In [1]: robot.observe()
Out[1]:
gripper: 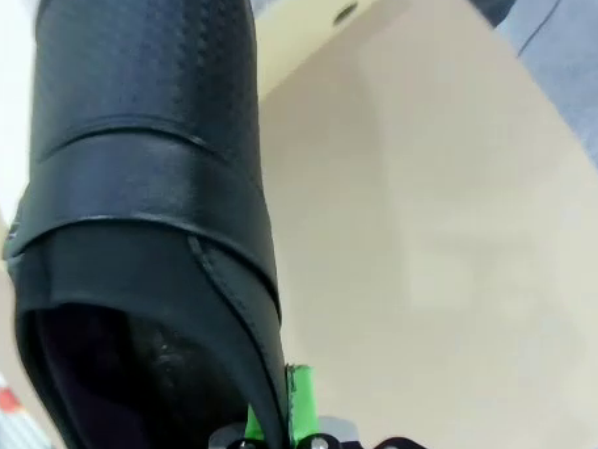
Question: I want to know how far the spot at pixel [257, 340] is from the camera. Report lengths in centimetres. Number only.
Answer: 9.7

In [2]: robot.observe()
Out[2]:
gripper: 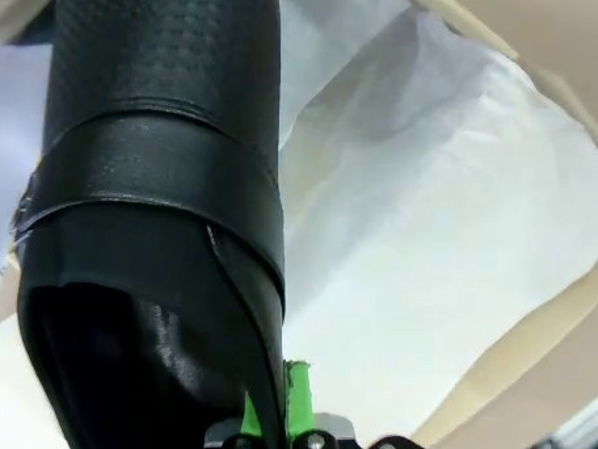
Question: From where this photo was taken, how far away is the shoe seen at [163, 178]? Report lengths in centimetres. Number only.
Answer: 9.4

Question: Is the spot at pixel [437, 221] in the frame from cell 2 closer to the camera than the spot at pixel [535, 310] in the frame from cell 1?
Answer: Yes.

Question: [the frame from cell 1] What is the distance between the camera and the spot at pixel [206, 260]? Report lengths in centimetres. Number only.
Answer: 9.3

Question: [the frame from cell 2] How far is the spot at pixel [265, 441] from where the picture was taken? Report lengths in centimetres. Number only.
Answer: 10.1

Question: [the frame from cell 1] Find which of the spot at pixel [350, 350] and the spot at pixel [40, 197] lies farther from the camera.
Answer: spot at pixel [350, 350]

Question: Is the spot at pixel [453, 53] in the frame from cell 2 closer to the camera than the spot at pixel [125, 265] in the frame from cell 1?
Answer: No.

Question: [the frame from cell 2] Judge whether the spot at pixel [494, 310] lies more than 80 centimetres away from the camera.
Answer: No.

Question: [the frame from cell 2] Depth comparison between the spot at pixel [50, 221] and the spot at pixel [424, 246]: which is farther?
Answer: spot at pixel [424, 246]

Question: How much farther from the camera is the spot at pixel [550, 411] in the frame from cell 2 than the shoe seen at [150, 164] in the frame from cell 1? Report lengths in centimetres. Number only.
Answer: 34.0

